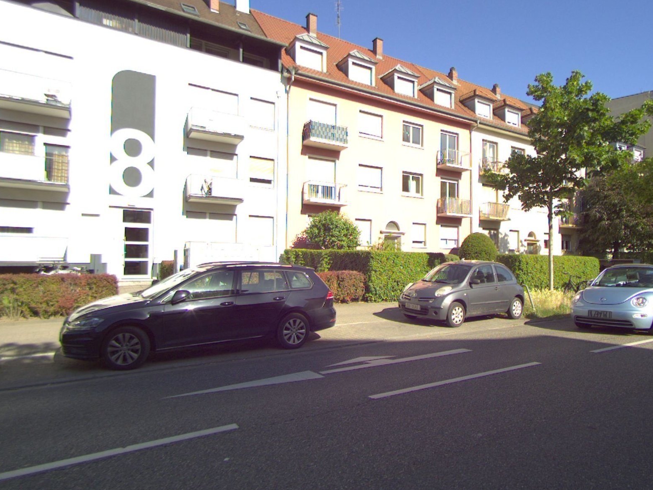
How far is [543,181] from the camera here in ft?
42.6

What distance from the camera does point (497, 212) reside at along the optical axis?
2771cm

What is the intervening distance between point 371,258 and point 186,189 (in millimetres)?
9199

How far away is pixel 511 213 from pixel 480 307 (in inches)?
863

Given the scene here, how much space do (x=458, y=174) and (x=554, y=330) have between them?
19701mm

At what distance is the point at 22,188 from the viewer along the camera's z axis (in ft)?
51.5

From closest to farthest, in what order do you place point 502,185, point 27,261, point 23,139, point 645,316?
point 645,316
point 502,185
point 27,261
point 23,139

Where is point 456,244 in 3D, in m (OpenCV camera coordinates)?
(8.63, -0.04, 26.79)

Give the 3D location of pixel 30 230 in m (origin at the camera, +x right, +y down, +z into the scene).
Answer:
(-11.12, -0.53, 16.06)

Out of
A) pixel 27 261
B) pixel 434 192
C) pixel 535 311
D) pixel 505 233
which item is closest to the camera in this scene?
pixel 535 311

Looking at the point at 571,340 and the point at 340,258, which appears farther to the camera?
the point at 340,258

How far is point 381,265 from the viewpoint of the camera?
14.2m

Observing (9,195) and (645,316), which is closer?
(645,316)

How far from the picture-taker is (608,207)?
3020 cm

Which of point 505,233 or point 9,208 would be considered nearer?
point 9,208

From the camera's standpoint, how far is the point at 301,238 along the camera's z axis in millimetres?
21240

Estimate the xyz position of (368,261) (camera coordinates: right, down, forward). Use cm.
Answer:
(145, 52, 1395)

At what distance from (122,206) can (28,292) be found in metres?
8.42

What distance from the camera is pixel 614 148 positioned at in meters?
11.6

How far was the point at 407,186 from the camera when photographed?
25.4 meters

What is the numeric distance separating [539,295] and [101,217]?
1636cm

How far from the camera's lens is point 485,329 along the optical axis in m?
9.13

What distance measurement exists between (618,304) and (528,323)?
2029mm
